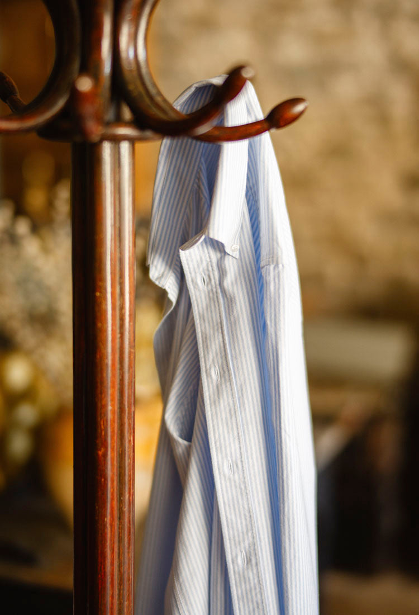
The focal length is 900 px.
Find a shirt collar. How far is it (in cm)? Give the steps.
Location: (184, 180)
Opposite edges: (173, 293), (225, 77)
Size in pixels = sqrt((225 - 173)**2 + (293 - 77)**2) = 222 px
True size ~ 21.0 cm
Distance from the camera = focal length * true size / size in pixels = 900 * 21.0 / 222 = 85.1 cm
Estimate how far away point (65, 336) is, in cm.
126.1
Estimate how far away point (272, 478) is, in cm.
85.6
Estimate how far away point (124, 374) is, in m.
0.772
